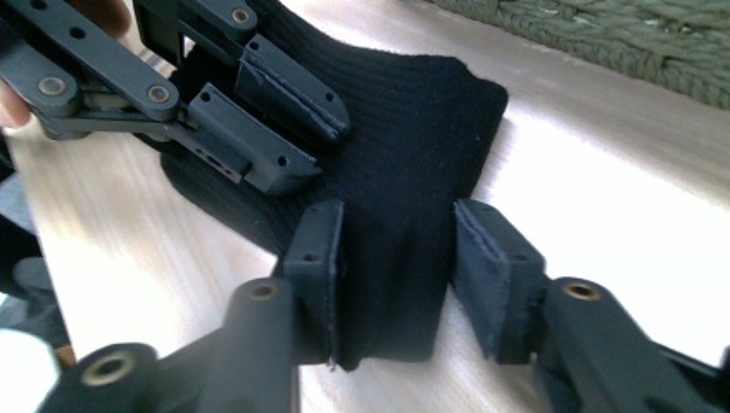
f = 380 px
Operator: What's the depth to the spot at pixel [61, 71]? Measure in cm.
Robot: Roughly 9.0 cm.
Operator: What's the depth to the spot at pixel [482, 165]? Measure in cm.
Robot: Roughly 11.1 cm.
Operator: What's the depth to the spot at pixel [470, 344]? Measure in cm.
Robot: Roughly 10.0 cm.
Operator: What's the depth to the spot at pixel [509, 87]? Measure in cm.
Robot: Roughly 12.9 cm.
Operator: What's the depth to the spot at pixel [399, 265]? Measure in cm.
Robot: Roughly 8.9 cm.
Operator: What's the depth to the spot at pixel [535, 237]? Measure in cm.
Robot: Roughly 10.6 cm.
